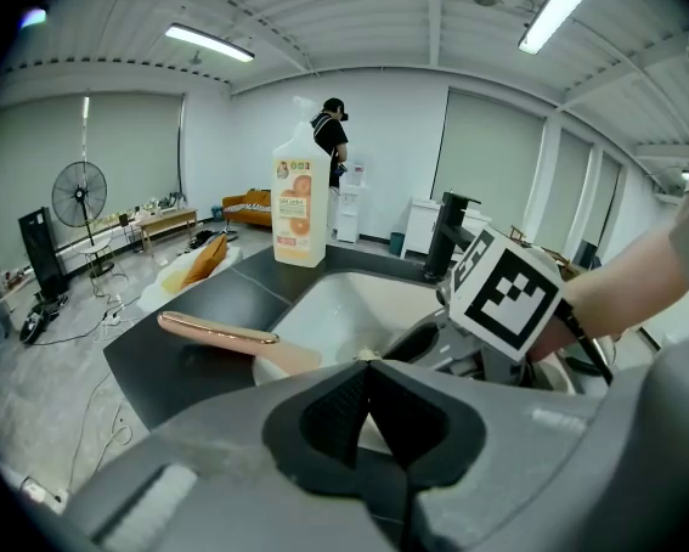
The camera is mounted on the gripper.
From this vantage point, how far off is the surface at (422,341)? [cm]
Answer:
19
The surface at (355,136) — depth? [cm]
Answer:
220
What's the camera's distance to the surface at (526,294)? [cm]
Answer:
9
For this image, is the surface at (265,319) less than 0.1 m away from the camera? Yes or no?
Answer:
no
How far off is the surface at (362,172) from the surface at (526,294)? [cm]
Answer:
263
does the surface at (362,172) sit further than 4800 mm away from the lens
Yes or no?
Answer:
no
